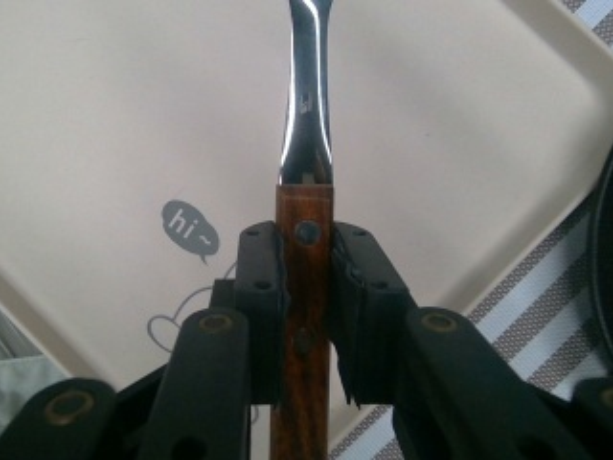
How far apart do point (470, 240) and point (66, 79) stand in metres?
0.206

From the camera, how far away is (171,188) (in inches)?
7.59

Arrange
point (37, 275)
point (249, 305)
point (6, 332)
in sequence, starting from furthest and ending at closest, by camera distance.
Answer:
point (6, 332) > point (37, 275) > point (249, 305)

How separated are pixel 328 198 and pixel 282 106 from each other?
113 mm

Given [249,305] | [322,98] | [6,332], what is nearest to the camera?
[249,305]

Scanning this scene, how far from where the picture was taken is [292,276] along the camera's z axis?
9.4 centimetres

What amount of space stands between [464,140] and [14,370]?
0.281 meters

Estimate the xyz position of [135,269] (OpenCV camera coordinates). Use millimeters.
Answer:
(-82, 19, 192)

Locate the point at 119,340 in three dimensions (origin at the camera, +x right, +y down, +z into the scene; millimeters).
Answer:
(-90, 53, 192)

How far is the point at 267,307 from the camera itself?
0.242 ft

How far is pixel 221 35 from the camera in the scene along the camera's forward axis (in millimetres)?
193

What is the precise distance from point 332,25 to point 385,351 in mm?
167

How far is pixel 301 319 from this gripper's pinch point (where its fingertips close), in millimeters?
23

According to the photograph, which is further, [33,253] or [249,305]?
[33,253]

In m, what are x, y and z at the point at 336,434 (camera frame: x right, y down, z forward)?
(0.013, 0.094, 0.194)

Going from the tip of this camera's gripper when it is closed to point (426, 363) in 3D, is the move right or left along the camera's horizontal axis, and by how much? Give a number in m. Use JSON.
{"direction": "right", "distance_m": 0.019}

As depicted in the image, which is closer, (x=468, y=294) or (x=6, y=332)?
(x=468, y=294)

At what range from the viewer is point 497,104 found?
0.198 m

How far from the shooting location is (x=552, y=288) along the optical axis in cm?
20.3

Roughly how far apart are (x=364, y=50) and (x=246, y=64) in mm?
56

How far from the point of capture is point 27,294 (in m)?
0.188

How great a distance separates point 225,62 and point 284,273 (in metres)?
0.144

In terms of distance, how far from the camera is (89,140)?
7.52 inches

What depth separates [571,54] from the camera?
195 millimetres

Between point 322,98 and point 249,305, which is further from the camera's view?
point 322,98

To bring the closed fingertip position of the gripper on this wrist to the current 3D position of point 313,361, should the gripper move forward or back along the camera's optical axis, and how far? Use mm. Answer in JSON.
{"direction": "back", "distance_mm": 18}

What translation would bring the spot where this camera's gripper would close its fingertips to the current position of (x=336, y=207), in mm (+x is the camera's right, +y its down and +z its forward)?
(15, -17, 83)
